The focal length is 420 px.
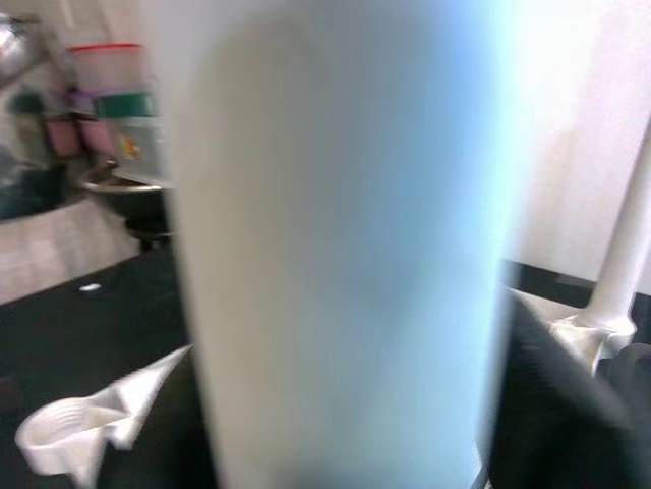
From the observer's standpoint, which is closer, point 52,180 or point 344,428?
point 344,428

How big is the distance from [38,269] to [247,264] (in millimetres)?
1090

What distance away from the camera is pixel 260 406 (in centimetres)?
6.8

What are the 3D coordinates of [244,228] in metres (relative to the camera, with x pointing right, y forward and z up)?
(-0.012, 0.061, 0.002)

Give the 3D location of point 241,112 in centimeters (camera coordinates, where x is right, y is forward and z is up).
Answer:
(-1.2, 5.5, 1.7)

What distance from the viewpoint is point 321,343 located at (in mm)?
62

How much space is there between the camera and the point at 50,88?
888 mm

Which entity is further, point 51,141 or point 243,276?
point 51,141

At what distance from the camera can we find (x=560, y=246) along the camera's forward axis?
2.204ft

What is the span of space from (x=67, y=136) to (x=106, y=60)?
18.7cm

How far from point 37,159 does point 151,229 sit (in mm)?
310

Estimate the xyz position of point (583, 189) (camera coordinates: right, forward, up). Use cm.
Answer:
(38.4, 63.1, 8.5)

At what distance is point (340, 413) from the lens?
0.065m

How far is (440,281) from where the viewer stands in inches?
2.39

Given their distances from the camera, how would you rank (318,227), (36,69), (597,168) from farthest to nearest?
1. (36,69)
2. (597,168)
3. (318,227)

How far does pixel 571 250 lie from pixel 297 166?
0.724m

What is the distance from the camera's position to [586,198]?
632mm

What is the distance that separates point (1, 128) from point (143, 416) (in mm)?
1038

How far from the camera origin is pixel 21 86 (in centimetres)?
85.7

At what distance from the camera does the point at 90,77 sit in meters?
0.894

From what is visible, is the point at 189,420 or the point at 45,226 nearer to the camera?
the point at 189,420

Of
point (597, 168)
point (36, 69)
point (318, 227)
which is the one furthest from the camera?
point (36, 69)

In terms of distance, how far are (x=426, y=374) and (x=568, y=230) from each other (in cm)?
69.9
